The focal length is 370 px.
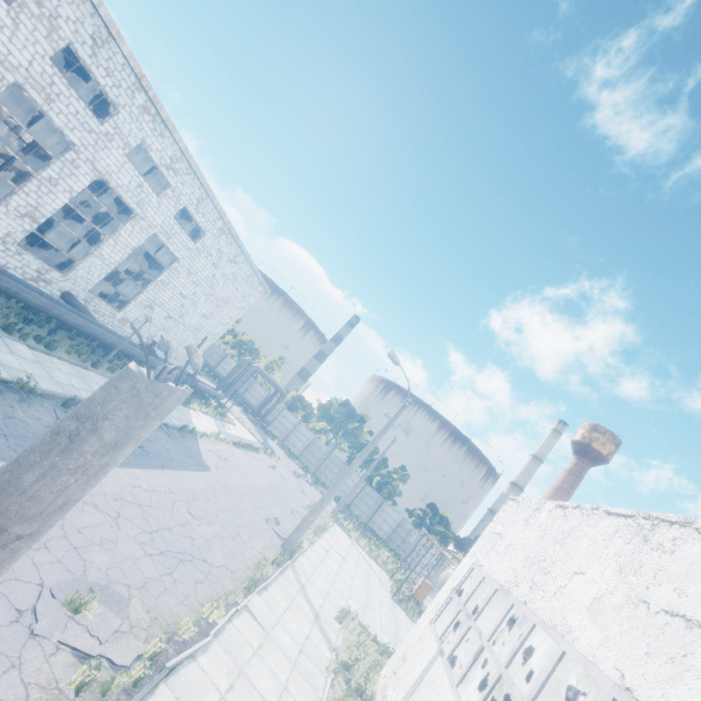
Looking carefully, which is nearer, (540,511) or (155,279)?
(540,511)

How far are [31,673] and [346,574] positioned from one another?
1809 cm

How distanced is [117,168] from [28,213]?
452cm

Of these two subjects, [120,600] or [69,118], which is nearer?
[120,600]

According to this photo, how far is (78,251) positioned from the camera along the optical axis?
2660 centimetres

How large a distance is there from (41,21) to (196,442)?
18.2 metres

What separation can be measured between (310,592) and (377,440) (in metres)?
6.80

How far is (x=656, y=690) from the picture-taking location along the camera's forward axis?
4.55 meters

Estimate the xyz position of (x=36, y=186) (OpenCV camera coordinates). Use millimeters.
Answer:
(-13981, -7259, 16365)

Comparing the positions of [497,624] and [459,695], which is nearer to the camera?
[459,695]

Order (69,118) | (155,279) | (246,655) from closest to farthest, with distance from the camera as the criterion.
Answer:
(246,655) < (69,118) < (155,279)

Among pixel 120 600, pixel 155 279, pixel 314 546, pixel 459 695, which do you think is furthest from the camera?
pixel 155 279

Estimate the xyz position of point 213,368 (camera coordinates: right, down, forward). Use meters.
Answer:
(-18.30, 2.43, 48.91)

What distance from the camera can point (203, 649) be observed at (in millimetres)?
7649

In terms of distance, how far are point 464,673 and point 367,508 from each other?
3800 cm

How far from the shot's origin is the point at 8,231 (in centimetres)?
1657

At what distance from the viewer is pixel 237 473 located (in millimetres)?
20775

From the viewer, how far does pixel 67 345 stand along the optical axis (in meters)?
16.7

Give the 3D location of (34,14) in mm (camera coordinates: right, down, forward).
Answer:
(-11303, -11972, 13253)

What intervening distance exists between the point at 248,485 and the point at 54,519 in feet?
65.5

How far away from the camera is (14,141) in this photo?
36.3 m

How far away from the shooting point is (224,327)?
1345 inches

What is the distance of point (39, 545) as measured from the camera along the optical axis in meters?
6.73
